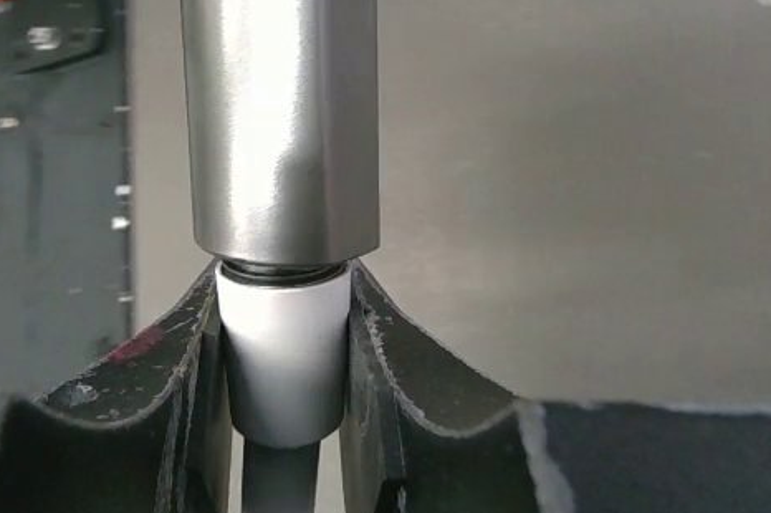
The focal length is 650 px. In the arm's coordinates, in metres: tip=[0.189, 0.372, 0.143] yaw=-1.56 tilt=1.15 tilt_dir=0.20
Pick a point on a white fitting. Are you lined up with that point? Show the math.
White fitting: pixel (287, 333)
Where the gripper would land if it went straight down: (291, 273)
Offset right in the picture ≈ 0.015 m
Offset up in the picture ≈ -0.014 m
Picture right, in the arm's axes = (cos(yaw), sin(yaw)) = (cos(-1.56), sin(-1.56)) = (0.011, -1.000)
Picture up, in the arm's axes = (-sin(yaw), cos(yaw)) = (1.000, 0.011)
Move = offset right × picture right + offset up × picture up = 0.015 × (0.011, -1.000) + (-0.014) × (1.000, 0.011) = (-0.014, -0.015) m
New position = tip + move = (0.189, 0.372) + (-0.014, -0.015) = (0.175, 0.357) m
Length of the move = √((-0.014)² + (-0.015)²) = 0.021 m
Lined up (within 0.02 m)? 0.021 ≥ 0.02, so no
